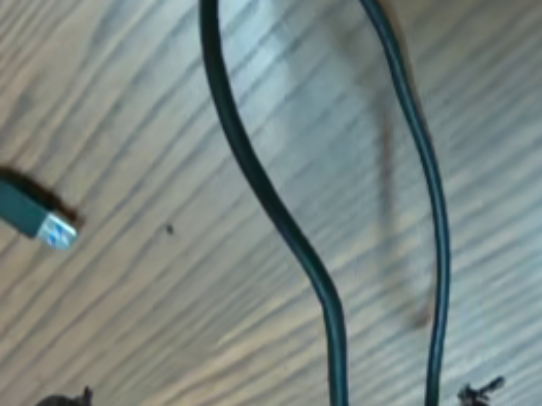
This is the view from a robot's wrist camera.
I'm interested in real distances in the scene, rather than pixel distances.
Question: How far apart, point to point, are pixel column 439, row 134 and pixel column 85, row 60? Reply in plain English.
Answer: roughly 12 centimeters

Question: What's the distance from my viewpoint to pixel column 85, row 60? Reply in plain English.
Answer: 22 centimeters from the camera.

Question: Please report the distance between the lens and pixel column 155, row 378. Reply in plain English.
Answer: Depth: 29 centimeters.

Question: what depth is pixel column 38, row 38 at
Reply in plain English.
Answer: Approximately 22 centimeters.

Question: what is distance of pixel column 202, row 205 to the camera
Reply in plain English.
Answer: Pixel column 202, row 205 sits about 24 centimeters away.

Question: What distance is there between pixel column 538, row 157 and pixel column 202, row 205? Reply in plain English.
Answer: I'd say 12 centimeters.

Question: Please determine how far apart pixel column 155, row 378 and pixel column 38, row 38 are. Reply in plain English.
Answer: Estimated: 15 centimeters.

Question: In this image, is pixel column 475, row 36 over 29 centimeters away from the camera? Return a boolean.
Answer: false

